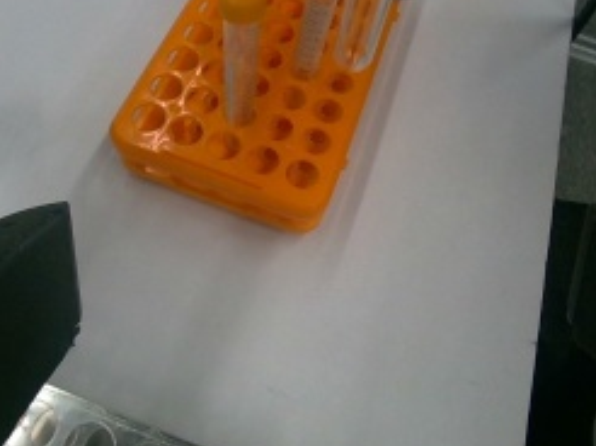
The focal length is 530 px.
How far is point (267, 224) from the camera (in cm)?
31.8
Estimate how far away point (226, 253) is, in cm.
30.8
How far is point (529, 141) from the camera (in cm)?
36.1
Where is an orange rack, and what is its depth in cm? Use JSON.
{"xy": [262, 168], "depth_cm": 29.0}
